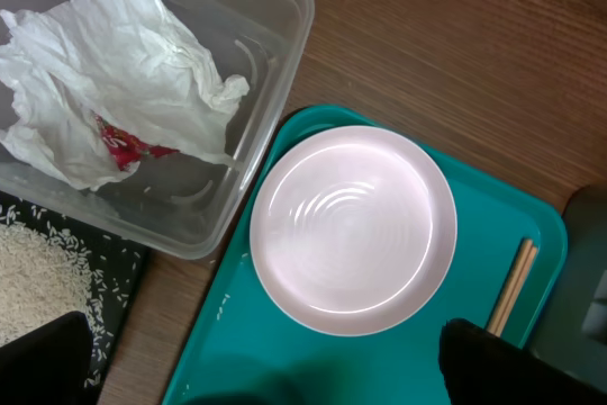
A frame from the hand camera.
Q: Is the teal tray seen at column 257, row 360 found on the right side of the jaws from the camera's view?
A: Nope
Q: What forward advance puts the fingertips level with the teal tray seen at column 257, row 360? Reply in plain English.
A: Depth-wise, along the approach, the teal tray seen at column 257, row 360 lies in front of the fingers by 173 mm.
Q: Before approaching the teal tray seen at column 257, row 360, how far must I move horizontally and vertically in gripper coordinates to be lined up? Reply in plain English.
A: The in-plane displacement from the gripper axis to the teal tray seen at column 257, row 360 amounts to 10 mm left and 212 mm down.
